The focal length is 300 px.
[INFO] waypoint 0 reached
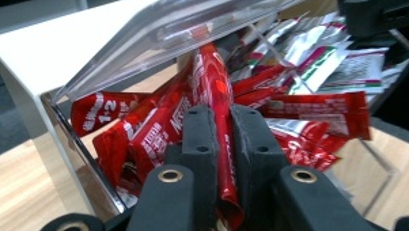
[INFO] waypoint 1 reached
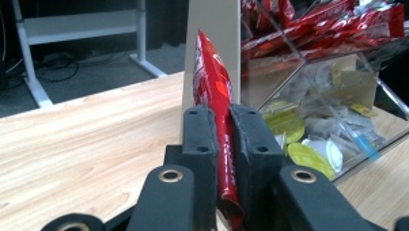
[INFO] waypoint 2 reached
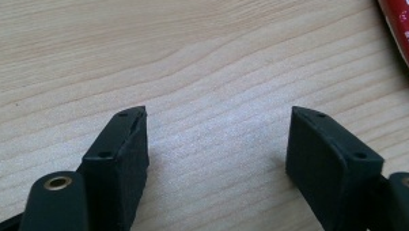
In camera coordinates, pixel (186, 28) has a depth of 145 mm.
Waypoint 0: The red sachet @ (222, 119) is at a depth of 103 mm.
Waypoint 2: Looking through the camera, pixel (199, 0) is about 155 mm away.
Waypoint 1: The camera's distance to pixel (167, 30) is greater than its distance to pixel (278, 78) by 2221 mm.
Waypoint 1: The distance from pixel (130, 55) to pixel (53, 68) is 561 mm.
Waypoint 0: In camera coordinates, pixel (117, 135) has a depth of 121 mm.
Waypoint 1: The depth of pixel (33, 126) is 425 mm.
